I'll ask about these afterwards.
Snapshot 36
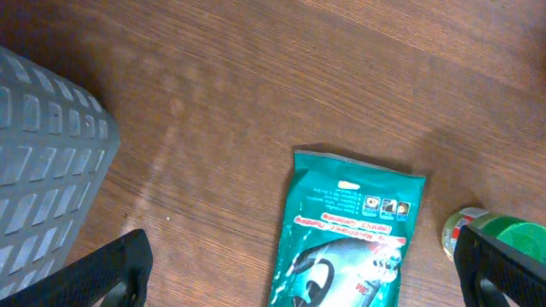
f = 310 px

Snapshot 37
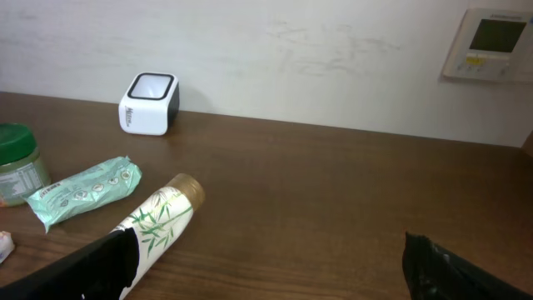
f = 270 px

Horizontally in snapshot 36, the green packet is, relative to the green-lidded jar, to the left.
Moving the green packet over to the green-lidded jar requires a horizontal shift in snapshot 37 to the left.
